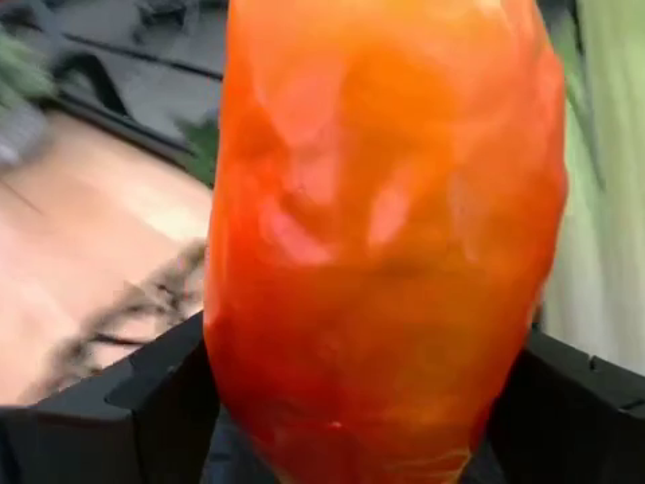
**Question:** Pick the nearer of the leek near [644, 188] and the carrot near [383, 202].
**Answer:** the carrot

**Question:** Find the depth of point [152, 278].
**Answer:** ~32.7 centimeters

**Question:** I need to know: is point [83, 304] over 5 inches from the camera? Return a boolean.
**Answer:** true

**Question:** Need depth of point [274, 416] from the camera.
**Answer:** ~6.9 centimeters

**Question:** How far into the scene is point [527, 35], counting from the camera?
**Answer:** ~5.9 centimeters

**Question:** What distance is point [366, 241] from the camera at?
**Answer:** ~5.7 centimeters

